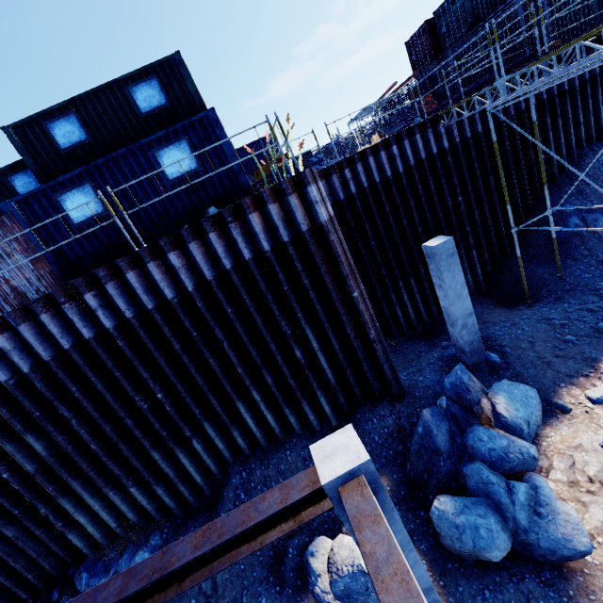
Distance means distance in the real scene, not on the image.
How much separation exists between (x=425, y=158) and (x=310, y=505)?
12.0 metres

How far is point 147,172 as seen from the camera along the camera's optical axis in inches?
331

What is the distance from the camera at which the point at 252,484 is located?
26.2ft

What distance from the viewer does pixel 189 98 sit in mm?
10250

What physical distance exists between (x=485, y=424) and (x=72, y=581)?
37.2 feet

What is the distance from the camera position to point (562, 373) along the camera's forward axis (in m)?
8.27

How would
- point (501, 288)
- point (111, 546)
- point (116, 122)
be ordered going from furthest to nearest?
point (501, 288) > point (116, 122) > point (111, 546)

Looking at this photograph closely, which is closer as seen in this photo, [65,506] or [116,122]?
[65,506]

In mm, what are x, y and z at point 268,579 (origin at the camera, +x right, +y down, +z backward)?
(-723, 6190, -6703)

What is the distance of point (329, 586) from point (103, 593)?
172 inches

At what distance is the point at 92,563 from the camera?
8.19m

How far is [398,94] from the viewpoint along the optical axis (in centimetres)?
2061

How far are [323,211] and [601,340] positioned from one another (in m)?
8.73

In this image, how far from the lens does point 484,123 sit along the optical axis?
11.6 m

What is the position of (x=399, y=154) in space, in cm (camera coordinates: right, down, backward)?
(364, -551, -1126)

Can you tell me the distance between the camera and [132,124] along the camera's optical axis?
33.3 feet

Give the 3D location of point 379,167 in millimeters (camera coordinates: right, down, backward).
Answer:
(2906, -5020, -11273)

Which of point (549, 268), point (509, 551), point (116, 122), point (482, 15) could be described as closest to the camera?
point (509, 551)

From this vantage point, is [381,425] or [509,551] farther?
[381,425]

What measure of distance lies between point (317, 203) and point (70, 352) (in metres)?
6.60

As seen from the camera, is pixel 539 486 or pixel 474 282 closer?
pixel 539 486

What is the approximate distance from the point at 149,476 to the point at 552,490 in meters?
9.04

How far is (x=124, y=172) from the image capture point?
27.2ft
